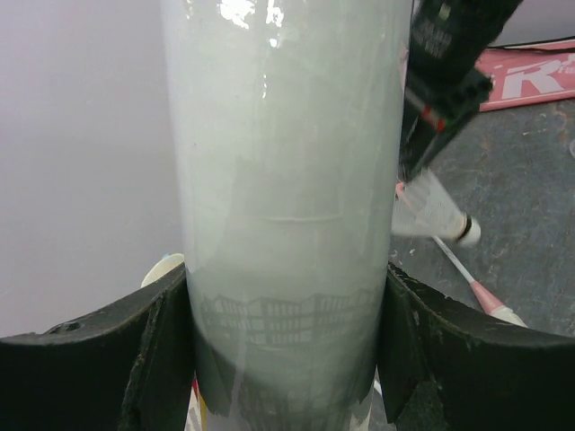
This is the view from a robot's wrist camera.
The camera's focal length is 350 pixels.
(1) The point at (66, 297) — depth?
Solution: About 59.6cm from the camera.
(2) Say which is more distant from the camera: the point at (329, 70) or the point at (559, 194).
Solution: The point at (559, 194), by depth.
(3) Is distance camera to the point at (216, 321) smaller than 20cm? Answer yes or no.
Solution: Yes
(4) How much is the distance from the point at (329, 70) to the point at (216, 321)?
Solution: Roughly 6.9cm.
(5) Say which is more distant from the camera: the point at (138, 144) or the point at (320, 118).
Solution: Looks like the point at (138, 144).
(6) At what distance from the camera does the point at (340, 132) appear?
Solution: Maybe 7.8cm.
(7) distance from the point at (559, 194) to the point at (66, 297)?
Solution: My estimate is 75.7cm.
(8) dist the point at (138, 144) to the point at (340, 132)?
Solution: Close to 59.7cm.
